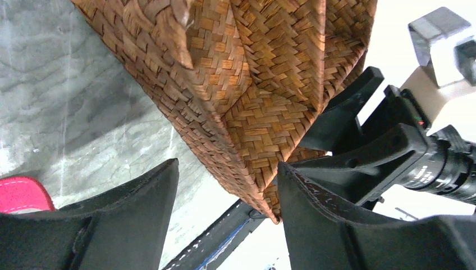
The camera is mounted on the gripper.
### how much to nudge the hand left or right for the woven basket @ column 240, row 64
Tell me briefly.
Should be 0.8 centimeters right.

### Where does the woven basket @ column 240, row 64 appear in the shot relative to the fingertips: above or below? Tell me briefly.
The woven basket @ column 240, row 64 appears above the fingertips in the shot.

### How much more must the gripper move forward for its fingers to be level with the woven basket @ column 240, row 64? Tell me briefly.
Roughly 10.3 centimeters ahead of the tips.

